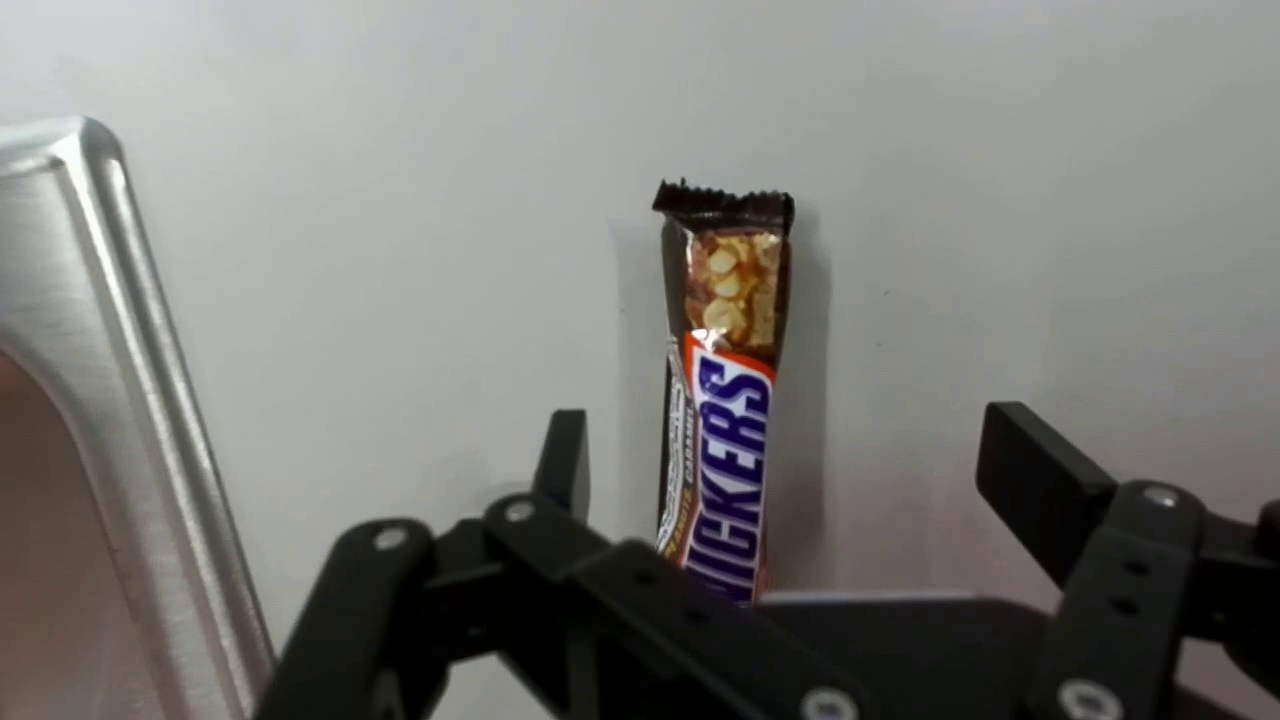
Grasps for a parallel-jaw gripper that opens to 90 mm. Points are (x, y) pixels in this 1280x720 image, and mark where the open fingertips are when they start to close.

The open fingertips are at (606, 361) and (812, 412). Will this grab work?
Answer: Yes

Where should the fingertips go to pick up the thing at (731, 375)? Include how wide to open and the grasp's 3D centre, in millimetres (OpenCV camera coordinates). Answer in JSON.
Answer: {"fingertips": [[625, 373], [800, 383]], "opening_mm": 45, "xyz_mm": [17, 4, 187]}

